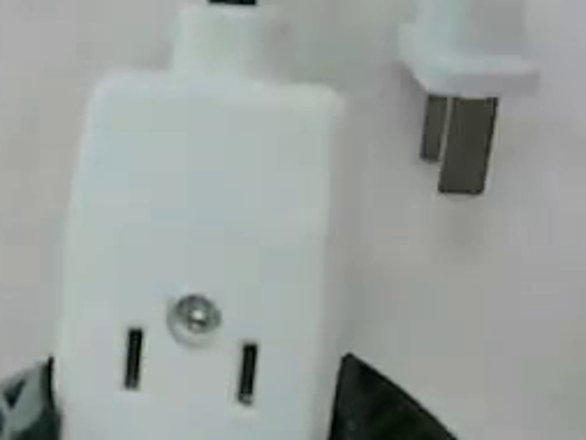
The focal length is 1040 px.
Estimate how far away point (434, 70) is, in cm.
14.8
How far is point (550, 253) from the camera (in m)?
0.156
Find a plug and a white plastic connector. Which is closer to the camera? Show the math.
Plug: at (466, 47), depth ~ 14.8 cm
White plastic connector: at (204, 265), depth ~ 11.1 cm
Compare the depths: 11.1 < 14.8
Answer: white plastic connector
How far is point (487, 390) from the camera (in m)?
0.162
